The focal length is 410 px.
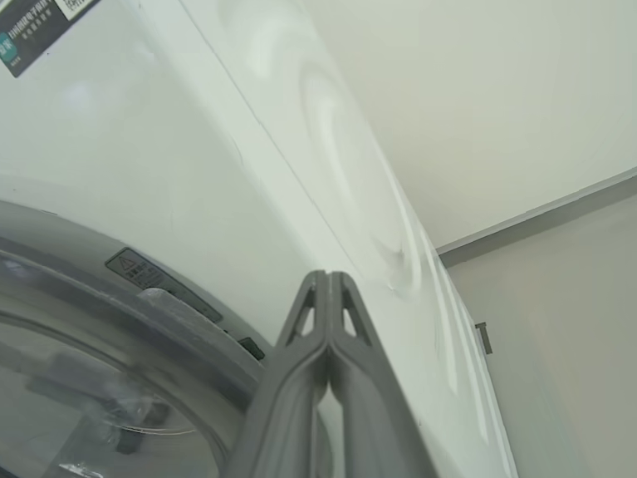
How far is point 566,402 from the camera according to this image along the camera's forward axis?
59.2 centimetres

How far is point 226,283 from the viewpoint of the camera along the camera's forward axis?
9.48 inches

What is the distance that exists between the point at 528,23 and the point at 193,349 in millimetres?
755

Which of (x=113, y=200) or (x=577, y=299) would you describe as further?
(x=577, y=299)

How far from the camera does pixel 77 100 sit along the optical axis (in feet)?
0.641

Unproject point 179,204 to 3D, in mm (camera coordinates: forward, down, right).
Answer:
(218, -19, -74)

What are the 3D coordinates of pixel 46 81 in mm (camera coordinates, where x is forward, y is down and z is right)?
(192, -76, -131)

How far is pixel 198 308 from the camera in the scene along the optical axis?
0.252 meters

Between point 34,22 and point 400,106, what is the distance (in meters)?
0.662

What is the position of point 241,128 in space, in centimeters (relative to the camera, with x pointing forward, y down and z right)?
(21.7, -5.9, -4.1)

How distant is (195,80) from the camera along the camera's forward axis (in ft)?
0.637

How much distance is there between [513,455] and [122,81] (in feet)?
2.137

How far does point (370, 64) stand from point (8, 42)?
631mm

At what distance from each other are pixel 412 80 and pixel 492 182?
263mm

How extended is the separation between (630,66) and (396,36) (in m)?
0.413

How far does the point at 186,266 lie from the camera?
0.237 meters

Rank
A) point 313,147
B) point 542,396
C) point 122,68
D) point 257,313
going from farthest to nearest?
point 542,396
point 313,147
point 257,313
point 122,68

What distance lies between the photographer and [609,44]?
2.274 ft

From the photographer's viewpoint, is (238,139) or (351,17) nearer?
(238,139)

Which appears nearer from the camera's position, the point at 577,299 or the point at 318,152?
the point at 318,152

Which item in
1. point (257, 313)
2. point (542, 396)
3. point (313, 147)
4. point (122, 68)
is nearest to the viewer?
point (122, 68)

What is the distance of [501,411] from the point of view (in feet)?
2.079

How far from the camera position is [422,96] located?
2.466ft
